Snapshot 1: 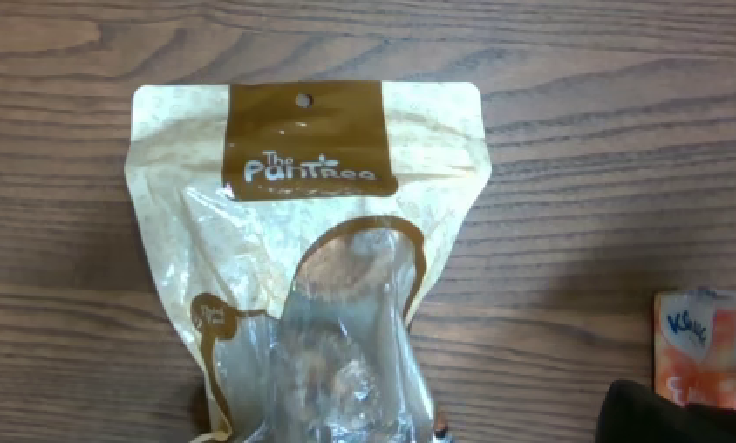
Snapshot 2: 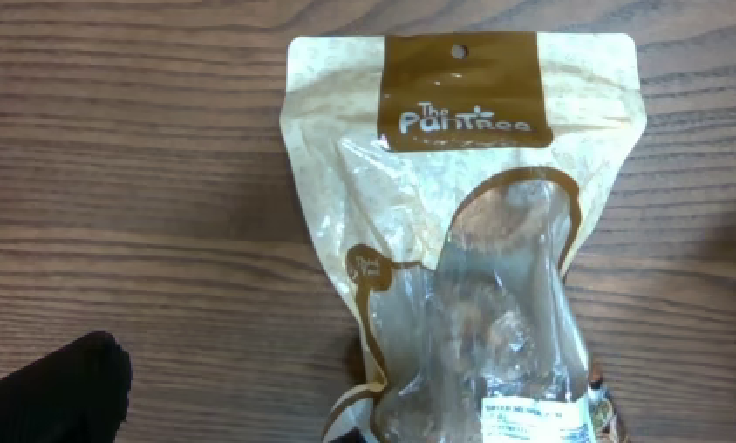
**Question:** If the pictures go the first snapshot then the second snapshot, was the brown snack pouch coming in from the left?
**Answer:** yes

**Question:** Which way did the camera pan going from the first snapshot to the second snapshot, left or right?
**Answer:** left

